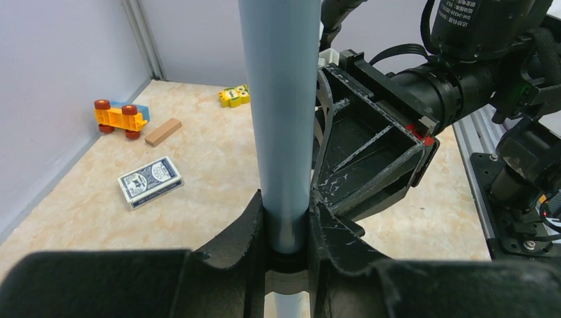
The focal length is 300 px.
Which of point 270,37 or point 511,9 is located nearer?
point 270,37

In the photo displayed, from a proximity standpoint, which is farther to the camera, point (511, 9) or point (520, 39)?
point (520, 39)

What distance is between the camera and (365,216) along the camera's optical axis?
0.202m

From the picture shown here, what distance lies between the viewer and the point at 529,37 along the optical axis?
216 mm

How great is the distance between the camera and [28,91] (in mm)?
490

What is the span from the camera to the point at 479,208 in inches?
18.36

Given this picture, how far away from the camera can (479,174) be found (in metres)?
0.503

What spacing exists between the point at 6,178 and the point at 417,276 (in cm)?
61.9

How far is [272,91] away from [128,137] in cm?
60.9

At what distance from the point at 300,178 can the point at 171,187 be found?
45.5cm

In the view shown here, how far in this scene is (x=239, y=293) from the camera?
0.063 meters

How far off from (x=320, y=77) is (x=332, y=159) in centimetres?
6.9

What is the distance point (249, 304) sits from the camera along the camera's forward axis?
7.8 cm

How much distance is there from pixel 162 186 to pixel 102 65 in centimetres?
33.2

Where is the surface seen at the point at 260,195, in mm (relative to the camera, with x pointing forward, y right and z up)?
(134, -9, -16)

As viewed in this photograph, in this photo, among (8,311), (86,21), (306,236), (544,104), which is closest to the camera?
(8,311)

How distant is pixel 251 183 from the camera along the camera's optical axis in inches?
20.50

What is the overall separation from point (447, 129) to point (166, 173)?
54.9 centimetres

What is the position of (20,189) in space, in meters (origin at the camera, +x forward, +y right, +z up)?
(0.492, -0.420, -0.049)

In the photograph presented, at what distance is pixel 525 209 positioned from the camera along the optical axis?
441mm

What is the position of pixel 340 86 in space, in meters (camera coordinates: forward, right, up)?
(0.216, 0.043, 0.052)

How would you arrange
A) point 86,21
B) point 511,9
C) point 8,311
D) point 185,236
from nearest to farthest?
point 8,311, point 511,9, point 185,236, point 86,21

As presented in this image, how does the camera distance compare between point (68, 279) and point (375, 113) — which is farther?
point (375, 113)
